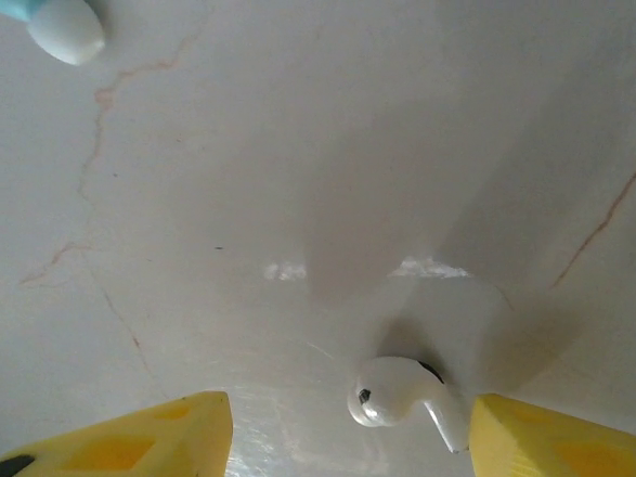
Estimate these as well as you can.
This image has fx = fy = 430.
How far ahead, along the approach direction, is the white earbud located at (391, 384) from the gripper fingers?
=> about 5 millimeters
